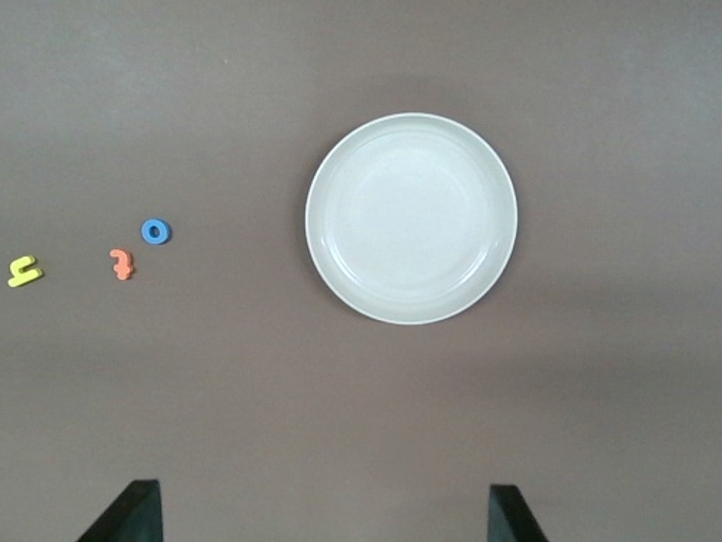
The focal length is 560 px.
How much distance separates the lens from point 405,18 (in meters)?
0.516

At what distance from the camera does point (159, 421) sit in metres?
0.601

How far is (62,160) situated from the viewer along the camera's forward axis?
54.7cm

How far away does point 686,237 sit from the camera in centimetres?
54.8

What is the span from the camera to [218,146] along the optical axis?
54.1cm

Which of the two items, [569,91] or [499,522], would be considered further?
[569,91]

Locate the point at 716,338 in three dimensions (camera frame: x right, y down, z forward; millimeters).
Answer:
(369, 70, 567)

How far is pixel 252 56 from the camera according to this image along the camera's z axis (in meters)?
0.525

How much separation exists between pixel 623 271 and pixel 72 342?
57.3 cm

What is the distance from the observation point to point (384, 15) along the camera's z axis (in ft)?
1.692

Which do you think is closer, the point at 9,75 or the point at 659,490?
the point at 9,75

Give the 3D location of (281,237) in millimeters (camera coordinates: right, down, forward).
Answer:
(-79, -33, 558)

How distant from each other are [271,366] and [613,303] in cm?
35.8

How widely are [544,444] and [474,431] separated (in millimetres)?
77

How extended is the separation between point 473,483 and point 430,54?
44.8 cm

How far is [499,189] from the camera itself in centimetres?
52.5

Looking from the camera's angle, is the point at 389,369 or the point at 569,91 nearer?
the point at 569,91

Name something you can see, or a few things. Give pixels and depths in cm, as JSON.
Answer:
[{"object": "beige plate", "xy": [409, 219], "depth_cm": 54.7}]
